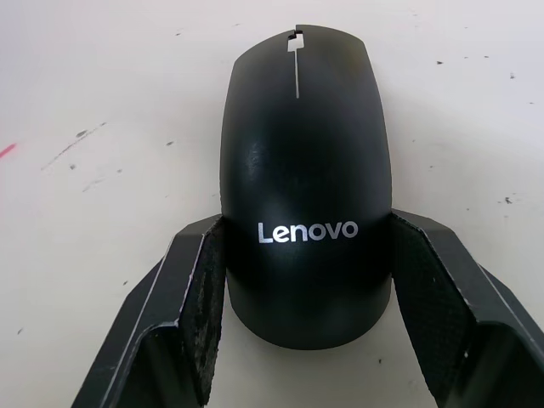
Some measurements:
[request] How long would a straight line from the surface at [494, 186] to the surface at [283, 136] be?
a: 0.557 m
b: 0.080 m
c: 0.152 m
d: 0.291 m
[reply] b
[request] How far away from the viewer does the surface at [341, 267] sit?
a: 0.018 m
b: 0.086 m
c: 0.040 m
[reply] b
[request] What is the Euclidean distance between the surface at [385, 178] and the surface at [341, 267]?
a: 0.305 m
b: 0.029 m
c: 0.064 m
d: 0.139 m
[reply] b
